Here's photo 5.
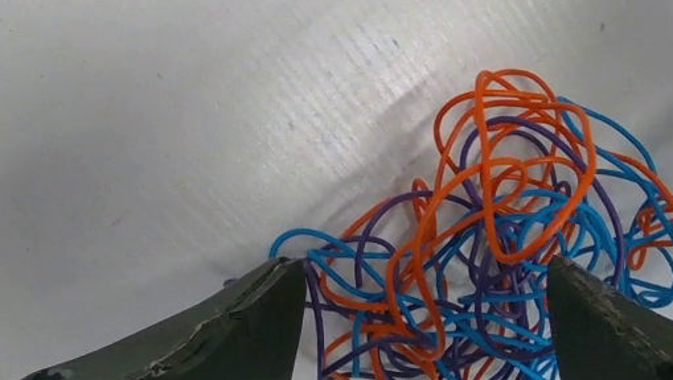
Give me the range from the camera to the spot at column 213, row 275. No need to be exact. The camera is 17 cm from the spot at column 213, row 275.
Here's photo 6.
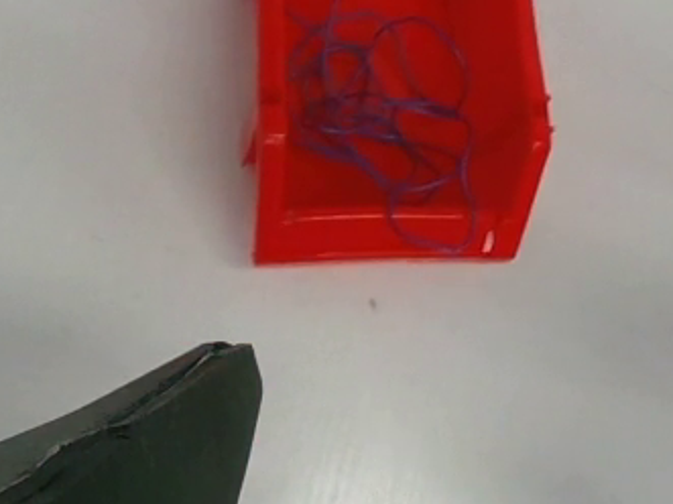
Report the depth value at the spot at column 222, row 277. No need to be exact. That's 41 cm.
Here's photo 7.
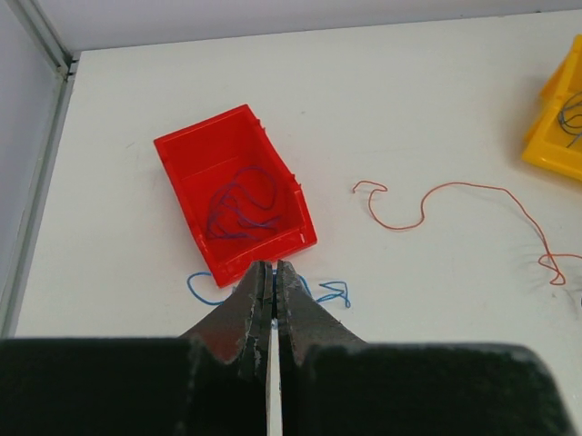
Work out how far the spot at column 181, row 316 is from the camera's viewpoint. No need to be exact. The spot at column 181, row 316 sits about 43 cm away.
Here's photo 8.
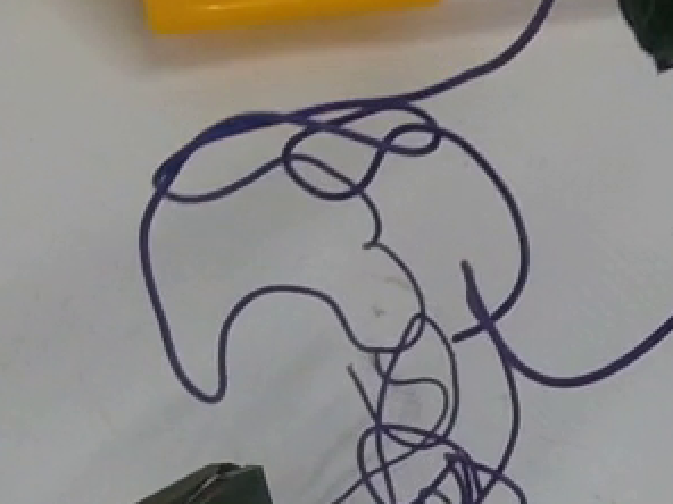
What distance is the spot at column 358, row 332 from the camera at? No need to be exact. I'd say 39 cm.
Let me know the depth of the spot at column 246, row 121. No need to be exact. The camera is 43 cm from the spot at column 246, row 121.
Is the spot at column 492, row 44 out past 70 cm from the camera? No
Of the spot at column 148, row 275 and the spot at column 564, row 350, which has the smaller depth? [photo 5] I'd say the spot at column 564, row 350.
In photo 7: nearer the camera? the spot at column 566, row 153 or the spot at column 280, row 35 The spot at column 566, row 153 is closest.
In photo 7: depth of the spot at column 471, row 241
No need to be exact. Somewhere near 46 cm.
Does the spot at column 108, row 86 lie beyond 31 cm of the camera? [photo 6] Yes
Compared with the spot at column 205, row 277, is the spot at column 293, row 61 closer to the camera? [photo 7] No
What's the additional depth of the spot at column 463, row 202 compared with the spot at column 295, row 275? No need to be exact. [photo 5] by 4 cm
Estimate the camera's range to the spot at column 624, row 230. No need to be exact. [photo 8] Maybe 42 cm.
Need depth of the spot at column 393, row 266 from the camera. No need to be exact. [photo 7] About 45 cm.
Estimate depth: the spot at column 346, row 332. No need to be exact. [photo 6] Maybe 41 cm.
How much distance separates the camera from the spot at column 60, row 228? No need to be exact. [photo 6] Approximately 40 cm.
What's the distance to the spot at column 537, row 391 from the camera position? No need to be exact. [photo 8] Roughly 38 cm.
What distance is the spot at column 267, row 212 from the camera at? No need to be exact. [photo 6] Depth: 36 cm.
